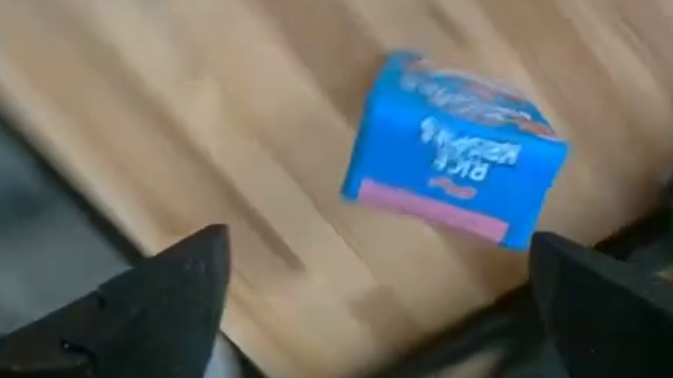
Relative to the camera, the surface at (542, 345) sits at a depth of 32 centimetres.
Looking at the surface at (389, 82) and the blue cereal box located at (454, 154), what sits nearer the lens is the blue cereal box located at (454, 154).
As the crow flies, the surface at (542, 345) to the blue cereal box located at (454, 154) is 21 centimetres.
